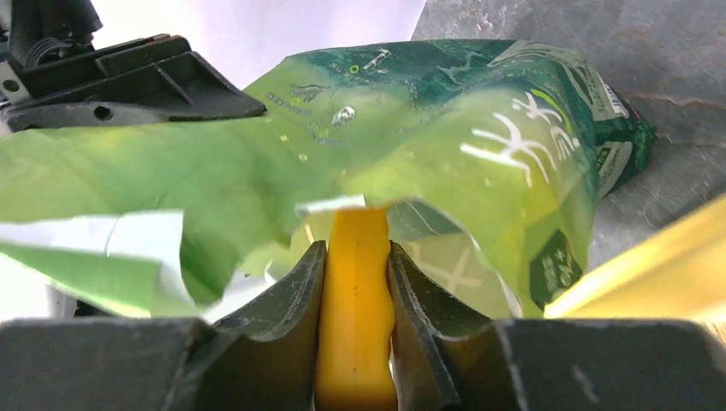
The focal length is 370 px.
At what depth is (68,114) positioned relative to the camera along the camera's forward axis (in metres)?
0.182

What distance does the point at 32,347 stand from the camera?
33mm

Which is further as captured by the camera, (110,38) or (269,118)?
(110,38)

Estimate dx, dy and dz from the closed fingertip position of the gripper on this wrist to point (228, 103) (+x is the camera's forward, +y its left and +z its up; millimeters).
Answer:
(41, 67, 71)

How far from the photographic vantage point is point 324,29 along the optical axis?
54.6 cm

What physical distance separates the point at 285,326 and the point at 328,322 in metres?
0.026

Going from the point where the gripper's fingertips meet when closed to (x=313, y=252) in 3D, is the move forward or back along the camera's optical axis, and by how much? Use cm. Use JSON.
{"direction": "back", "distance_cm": 2.1}

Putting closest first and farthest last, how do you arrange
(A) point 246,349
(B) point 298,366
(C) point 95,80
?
(A) point 246,349 < (B) point 298,366 < (C) point 95,80

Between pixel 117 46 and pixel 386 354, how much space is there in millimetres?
230

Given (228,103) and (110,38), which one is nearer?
(228,103)

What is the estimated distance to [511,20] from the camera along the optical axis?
33.8cm

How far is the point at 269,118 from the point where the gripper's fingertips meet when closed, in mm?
78

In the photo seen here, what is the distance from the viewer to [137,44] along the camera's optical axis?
214 mm

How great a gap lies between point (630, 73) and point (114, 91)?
12.57 inches

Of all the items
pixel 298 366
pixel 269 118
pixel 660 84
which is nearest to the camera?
pixel 298 366

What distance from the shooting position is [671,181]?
0.222 m

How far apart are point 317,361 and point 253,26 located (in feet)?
1.768

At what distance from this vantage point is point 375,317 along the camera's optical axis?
9.6 centimetres

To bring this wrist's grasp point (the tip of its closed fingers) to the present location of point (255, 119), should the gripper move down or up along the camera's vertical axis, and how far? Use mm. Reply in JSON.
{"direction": "up", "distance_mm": 59}

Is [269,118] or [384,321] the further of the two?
[269,118]

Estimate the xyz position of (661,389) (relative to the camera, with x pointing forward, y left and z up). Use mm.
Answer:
(30, -25, -15)

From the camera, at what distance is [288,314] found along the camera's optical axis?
80 millimetres

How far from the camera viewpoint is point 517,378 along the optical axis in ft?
0.104

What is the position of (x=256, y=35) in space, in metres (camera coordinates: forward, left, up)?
(0.530, 0.152, 0.247)

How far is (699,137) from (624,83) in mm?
60

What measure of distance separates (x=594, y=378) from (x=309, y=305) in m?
0.066

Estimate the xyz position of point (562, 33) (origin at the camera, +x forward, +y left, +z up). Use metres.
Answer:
(0.290, -0.160, 0.137)
